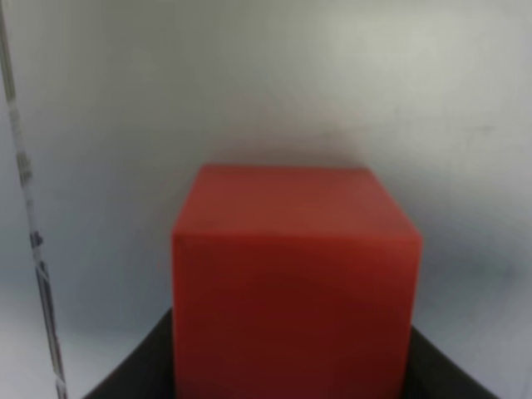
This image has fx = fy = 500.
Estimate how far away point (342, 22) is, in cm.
10.6
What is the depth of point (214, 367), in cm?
8.4
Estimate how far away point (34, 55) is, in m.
0.108
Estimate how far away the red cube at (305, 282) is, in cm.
7.8
